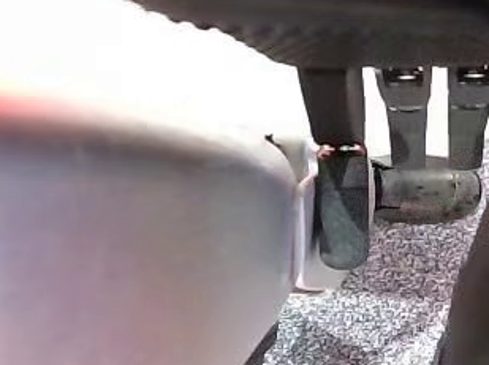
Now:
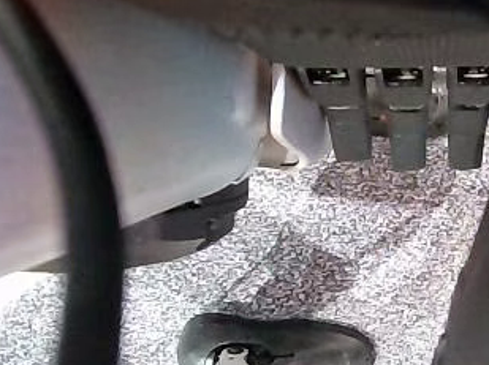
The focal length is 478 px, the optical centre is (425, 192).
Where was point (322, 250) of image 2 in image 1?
[346, 339]
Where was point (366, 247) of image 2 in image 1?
[390, 333]
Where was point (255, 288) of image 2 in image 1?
out of view
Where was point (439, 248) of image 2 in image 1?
hidden
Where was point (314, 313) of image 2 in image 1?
out of view
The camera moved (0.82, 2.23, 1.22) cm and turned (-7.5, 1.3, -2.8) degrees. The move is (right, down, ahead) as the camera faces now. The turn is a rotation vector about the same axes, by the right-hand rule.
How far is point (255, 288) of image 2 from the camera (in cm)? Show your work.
Match in image 1: out of view, so can't triangulate
Depth by eye ≈ 52.7 cm
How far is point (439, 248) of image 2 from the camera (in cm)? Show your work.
Match in image 1: hidden, so can't triangulate
Depth by eye ≈ 54.2 cm
